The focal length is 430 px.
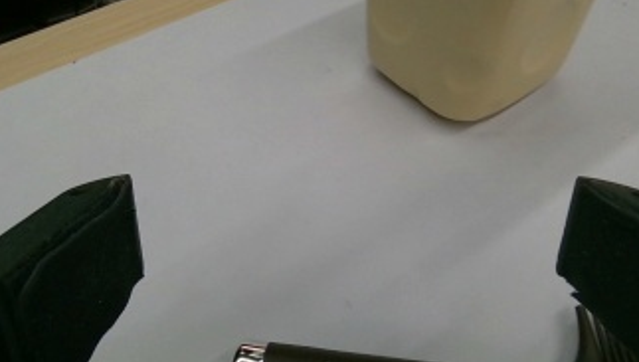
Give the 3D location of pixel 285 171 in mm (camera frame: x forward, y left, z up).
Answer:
(196, 15, 4)

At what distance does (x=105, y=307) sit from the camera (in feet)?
0.26

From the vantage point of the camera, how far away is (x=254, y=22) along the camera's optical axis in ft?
0.91

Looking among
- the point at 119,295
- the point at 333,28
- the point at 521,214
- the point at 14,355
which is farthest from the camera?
the point at 333,28

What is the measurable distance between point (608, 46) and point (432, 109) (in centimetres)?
11.9

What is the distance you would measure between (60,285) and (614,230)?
0.10 metres

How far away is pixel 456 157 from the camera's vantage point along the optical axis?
19.6cm

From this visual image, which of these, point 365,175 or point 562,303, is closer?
point 562,303

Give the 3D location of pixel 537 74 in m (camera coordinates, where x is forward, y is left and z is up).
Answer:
(0.198, -0.101, 0.049)

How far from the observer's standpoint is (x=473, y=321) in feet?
0.49

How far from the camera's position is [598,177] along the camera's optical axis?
0.18 m

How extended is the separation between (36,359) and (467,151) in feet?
0.59

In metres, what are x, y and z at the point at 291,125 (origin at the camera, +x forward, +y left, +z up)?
(0.215, 0.014, 0.028)

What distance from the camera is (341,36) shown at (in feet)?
0.86

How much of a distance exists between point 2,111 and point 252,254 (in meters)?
0.17

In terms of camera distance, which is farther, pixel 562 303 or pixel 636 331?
pixel 562 303

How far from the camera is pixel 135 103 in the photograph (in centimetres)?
23.3

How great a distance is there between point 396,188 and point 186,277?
0.09 m

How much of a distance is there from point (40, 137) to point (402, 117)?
186 millimetres

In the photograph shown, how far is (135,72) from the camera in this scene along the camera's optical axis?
0.25 meters

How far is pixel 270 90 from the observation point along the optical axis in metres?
0.23

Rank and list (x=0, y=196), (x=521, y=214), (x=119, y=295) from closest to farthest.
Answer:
(x=119, y=295), (x=521, y=214), (x=0, y=196)

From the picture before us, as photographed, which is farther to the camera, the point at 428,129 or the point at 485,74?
the point at 428,129
